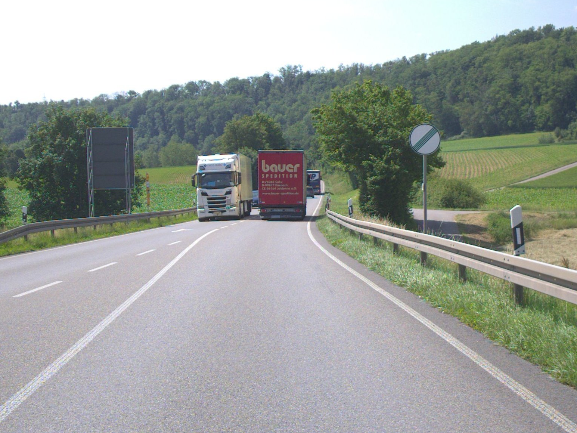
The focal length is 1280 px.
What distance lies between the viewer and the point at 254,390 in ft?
31.9

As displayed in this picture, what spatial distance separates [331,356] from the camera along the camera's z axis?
1163 cm

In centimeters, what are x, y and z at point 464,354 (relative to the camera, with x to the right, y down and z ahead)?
(163, 127, 1186)

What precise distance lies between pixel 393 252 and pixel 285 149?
4391 cm

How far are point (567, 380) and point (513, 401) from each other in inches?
42.0

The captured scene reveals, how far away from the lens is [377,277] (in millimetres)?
22376

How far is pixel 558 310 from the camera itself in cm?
1354

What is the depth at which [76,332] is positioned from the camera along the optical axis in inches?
538

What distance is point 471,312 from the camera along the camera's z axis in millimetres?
15419

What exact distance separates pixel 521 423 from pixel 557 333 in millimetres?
3663

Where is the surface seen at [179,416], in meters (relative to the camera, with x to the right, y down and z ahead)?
(-0.73, 1.33, 8.59)

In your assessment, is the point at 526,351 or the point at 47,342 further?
the point at 47,342

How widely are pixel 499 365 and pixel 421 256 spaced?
45.6 feet

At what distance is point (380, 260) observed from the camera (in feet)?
86.5

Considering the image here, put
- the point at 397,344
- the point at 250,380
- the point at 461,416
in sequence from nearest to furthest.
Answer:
the point at 461,416 → the point at 250,380 → the point at 397,344

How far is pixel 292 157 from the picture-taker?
70.8 meters

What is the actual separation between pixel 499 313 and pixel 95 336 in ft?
15.3

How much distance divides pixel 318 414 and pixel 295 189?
62.2m

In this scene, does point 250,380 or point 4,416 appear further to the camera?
point 250,380

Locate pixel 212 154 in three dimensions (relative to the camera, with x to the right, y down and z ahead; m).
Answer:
(-4.74, -3.85, 79.51)

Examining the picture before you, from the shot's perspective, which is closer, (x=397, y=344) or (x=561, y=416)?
(x=561, y=416)

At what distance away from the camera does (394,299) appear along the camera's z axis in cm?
1774

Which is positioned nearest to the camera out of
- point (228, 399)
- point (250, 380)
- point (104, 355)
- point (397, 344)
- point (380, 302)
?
point (228, 399)
